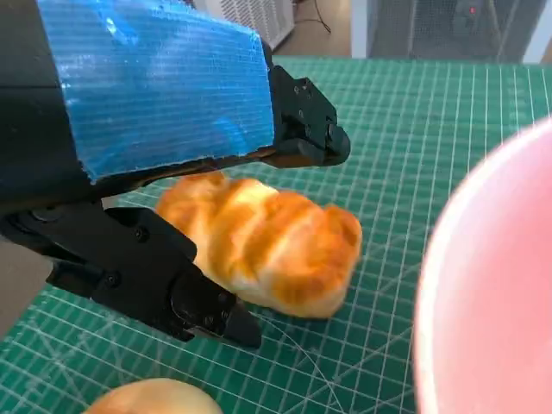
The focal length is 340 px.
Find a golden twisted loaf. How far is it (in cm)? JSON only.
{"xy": [285, 252], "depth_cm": 14.5}
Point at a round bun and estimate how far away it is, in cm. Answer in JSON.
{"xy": [158, 396], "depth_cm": 12.2}
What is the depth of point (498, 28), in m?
0.95
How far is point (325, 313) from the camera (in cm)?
15.1
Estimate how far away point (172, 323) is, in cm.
8.9
